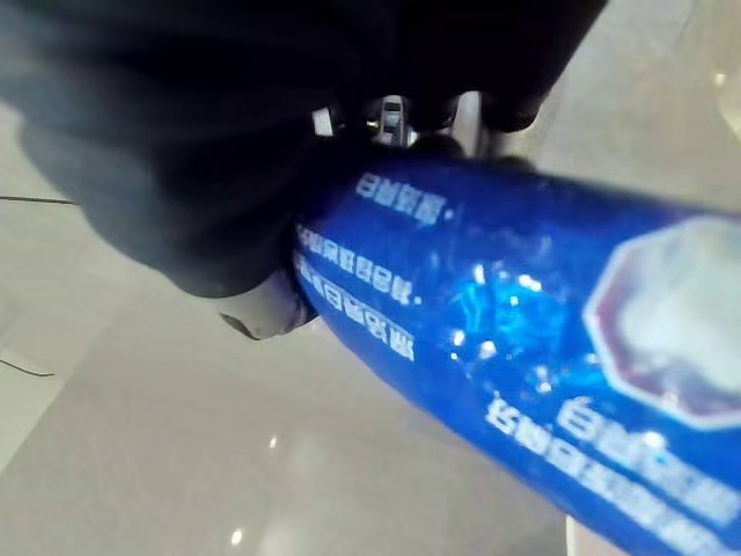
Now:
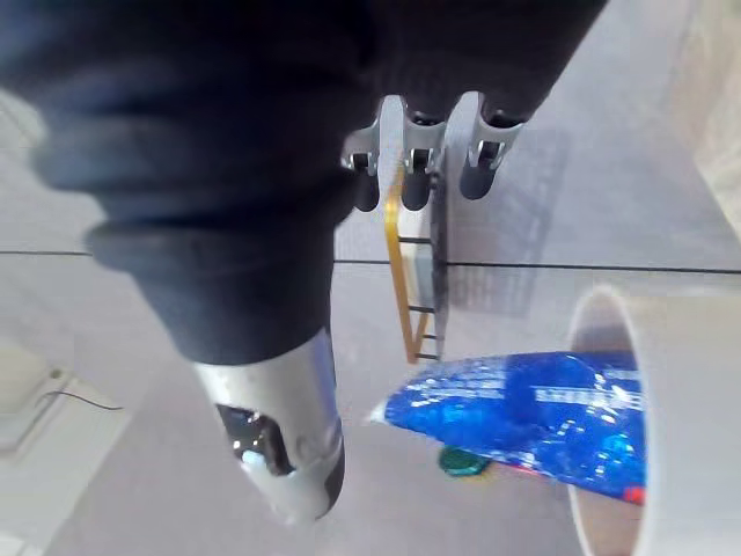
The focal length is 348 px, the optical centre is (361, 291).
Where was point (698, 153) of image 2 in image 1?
[715, 75]
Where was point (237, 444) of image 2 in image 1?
on the gripper
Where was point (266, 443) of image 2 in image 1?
on the gripper
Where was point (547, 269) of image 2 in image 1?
hidden
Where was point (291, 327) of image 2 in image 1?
on the gripper
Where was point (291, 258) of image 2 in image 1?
on the gripper
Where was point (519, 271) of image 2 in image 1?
hidden
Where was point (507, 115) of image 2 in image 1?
on the gripper
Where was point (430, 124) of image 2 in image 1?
moved
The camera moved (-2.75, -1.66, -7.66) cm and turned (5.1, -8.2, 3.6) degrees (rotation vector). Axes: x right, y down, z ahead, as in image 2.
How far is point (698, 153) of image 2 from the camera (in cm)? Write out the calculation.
Same point in image 1: (715, 75)
Lens distortion: too large to triangulate
Depth ≈ 23.8 cm
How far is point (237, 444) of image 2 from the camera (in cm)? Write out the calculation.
Same point in image 1: it moves with the camera, so can't triangulate
Depth ≈ 7.7 cm
